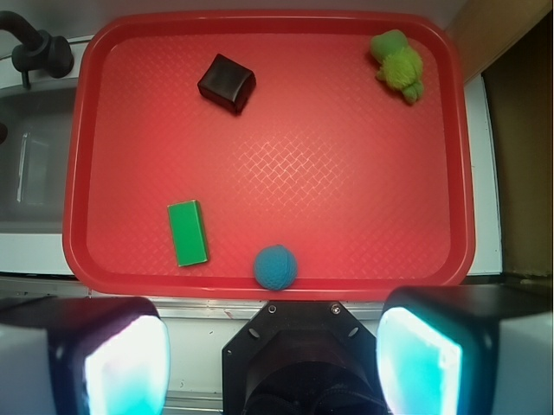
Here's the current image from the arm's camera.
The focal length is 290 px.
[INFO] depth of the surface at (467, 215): 27.0 cm
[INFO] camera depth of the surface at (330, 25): 29.8 cm
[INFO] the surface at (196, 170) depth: 29.5 cm
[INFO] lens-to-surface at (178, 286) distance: 27.3 cm
